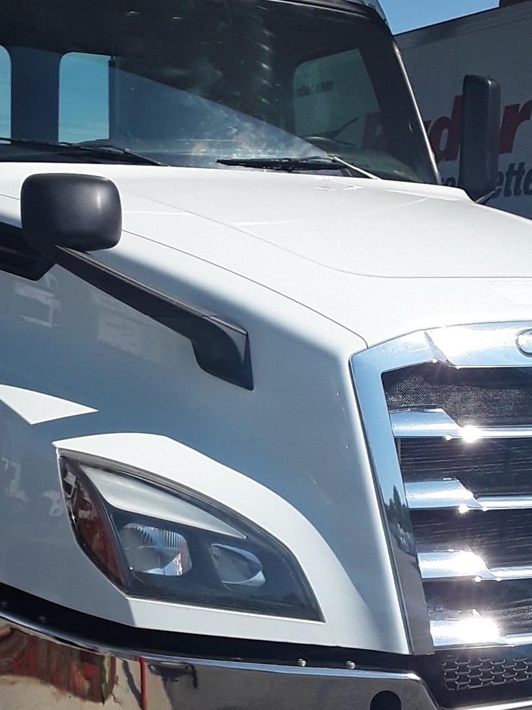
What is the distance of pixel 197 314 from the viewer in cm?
348

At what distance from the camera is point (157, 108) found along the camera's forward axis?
4801 millimetres

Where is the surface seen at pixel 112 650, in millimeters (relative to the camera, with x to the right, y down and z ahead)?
(-334, 642, 3106)

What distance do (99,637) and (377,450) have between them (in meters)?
0.75

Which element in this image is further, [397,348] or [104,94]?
[104,94]

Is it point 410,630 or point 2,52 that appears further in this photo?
point 2,52

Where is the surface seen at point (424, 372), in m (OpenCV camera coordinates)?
(0.36, 0.04, 3.34)

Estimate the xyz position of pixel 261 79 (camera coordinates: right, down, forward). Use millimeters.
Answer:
(-20, -965, 5082)

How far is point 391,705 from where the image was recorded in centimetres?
313

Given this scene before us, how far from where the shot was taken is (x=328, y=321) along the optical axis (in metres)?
3.39

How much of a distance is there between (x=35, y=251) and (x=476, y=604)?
1.49 m

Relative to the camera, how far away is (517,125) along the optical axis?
11.0 metres

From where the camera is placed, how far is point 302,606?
314 cm

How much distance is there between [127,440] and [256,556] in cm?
42

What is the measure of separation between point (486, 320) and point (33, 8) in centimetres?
219

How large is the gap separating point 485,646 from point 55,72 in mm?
2490

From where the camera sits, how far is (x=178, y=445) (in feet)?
11.0

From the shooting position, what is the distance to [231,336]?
3447 mm

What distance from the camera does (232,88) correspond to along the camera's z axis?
498 centimetres

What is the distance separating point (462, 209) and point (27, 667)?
210 centimetres

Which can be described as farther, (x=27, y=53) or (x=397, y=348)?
(x=27, y=53)
